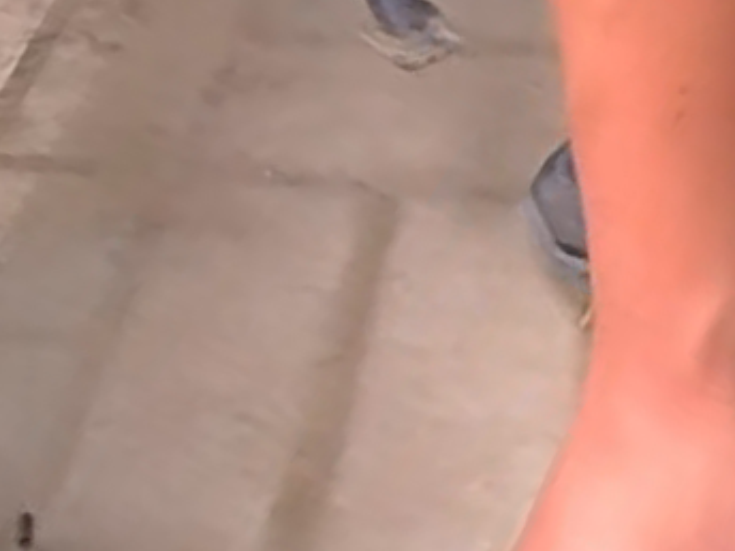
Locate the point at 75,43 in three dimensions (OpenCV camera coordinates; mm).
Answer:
(-144, -115, 698)

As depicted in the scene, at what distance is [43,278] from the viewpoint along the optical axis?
59.2 cm

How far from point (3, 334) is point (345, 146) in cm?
17.1

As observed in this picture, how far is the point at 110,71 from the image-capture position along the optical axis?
680 mm

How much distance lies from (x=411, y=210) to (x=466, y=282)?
0.168ft

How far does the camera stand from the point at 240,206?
61.6cm

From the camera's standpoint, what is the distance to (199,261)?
0.59m

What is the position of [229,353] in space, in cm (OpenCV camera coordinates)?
(-5.4, 3.1, 55.6)

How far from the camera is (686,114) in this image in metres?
0.28

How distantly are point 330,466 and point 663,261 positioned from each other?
248 mm

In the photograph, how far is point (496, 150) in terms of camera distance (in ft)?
2.02

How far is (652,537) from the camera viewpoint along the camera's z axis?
0.31 metres

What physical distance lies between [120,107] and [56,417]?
0.596 feet

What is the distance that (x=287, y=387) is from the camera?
54.1 cm

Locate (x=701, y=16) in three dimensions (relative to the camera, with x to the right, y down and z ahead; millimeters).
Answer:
(65, -51, 269)

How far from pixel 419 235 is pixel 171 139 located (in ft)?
0.44

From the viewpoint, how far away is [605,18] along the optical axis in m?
0.28

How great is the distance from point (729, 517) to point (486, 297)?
0.841ft
